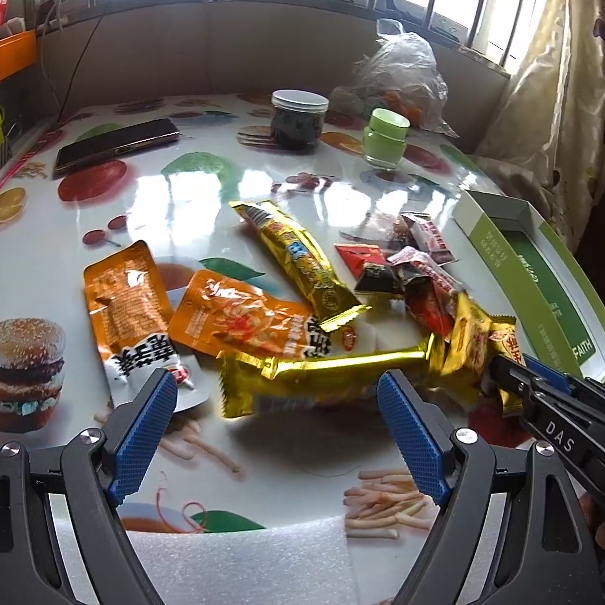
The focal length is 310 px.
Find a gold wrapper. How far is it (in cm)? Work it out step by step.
Pixel: (289, 242)
Edge pixels: (282, 268), (317, 243)
Size in the image = sqrt((317 - 282)^2 + (268 - 243)^2) = 43 px
True size: about 2.9 cm
Depth = focal length * true size / size in the image = 310 * 2.9 / 43 = 20.9 cm
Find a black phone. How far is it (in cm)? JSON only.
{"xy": [98, 148], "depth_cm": 29.7}
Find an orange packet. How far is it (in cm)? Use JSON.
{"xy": [129, 307], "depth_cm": 17.0}
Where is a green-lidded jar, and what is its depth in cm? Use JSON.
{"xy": [386, 130], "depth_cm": 30.6}
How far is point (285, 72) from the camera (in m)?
0.486
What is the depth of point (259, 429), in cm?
14.8
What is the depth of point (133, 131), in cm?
32.4
